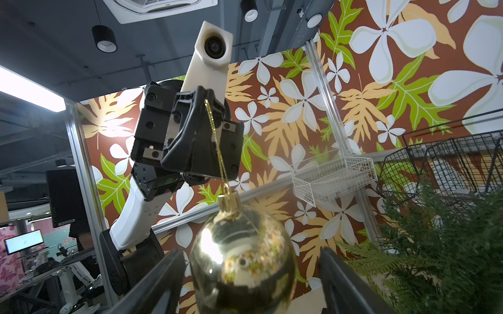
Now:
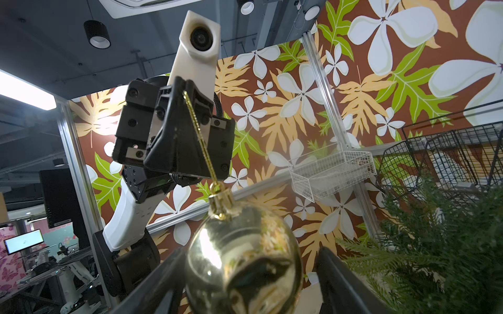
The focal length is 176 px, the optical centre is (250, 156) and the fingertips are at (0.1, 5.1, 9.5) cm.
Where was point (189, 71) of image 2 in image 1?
[203, 77]
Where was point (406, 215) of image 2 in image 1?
[406, 219]
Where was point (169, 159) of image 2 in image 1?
[186, 159]
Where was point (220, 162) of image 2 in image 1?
[230, 163]
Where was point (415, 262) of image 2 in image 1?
[414, 265]
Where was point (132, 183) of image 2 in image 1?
[142, 181]
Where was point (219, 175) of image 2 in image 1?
[229, 175]
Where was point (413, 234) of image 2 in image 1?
[412, 237]
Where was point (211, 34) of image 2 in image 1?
[224, 43]
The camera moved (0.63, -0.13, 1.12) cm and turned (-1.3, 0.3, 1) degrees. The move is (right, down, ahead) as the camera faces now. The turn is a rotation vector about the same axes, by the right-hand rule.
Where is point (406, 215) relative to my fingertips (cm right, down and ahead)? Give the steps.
Match in image 1: (406, 219)
Lens distortion: small
With the camera's turn undone = (406, 219) rotated by (1.3, -0.3, -1) degrees = (404, 212)
Parallax in y = 212 - 215 = -3 px, too small to triangulate
Depth: about 22.9 cm
Right of the camera: about 20.3 cm
Down from the camera: about 7.2 cm
Offset = (right, down, depth) - fingertips = (20.3, 7.2, 22.9) - (0.1, 5.1, 9.5) = (20.2, 2.1, 13.4) cm
Between the fingers? no
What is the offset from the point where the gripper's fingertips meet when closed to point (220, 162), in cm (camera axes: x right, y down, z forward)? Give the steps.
Match in image 1: (230, 163)
Lens distortion: small
With the camera's turn undone = (230, 163) rotated by (1.3, -0.3, -1) degrees = (229, 159)
Parallax in x = 229 - 220 = 9 px, too small to triangulate
Depth: about 17.1 cm
Right of the camera = (x - centre x) * depth / focal length = (220 - 250) * 17.1 / 176 = -2.9 cm
Down from the camera = (y - centre y) * depth / focal length = (162 - 156) * 17.1 / 176 = 0.6 cm
Offset = (right, down, depth) - fingertips = (-2.9, 0.6, 17.1) - (0.1, 5.1, 9.5) = (-3.0, -4.5, 7.6) cm
Between the fingers? no
